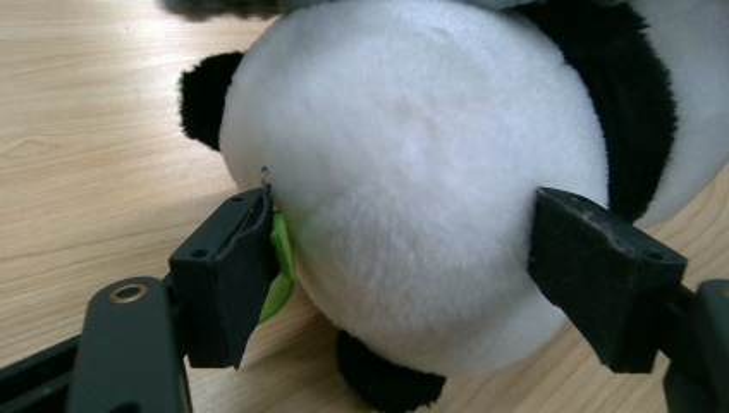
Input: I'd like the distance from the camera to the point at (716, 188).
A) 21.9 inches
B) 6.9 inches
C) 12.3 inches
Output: C
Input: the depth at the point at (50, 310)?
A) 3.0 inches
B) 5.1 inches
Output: B
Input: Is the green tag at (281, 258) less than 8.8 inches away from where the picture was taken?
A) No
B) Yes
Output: B
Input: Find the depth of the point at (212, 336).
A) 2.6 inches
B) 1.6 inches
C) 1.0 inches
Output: A
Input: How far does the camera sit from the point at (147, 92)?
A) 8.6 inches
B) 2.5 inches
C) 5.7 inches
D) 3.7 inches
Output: A
